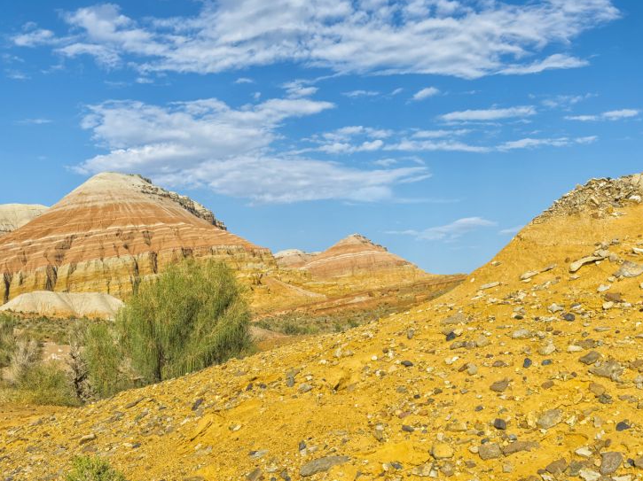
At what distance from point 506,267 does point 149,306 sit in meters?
10.6

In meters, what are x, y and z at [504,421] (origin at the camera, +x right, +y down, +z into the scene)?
(2.26, 2.24, 7.08)

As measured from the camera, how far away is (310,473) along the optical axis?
7.32 m

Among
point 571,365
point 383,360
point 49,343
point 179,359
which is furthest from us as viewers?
point 49,343

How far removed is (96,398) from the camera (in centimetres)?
1815

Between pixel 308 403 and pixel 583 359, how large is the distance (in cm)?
408

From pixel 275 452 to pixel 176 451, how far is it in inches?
77.6

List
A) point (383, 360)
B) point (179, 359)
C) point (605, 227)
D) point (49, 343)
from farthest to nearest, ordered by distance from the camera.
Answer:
1. point (49, 343)
2. point (179, 359)
3. point (605, 227)
4. point (383, 360)

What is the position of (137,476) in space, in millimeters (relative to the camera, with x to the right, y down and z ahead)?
(-2788, 3568, 8676)

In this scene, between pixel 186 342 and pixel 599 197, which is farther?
pixel 186 342

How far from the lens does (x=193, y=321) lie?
57.2 ft

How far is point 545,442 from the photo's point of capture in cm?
664

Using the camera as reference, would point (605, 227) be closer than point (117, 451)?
No

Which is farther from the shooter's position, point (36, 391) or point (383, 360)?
point (36, 391)

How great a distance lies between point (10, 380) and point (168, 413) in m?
15.0

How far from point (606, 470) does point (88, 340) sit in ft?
53.8

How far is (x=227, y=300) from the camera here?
61.8 ft

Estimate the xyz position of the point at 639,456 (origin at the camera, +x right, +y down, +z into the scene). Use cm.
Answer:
(335, 228, 601)

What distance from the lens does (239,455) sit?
26.8 ft

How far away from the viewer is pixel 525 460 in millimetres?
6469

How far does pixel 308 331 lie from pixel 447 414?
33.7m

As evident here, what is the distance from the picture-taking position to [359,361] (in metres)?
9.71

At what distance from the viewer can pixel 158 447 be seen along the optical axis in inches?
368
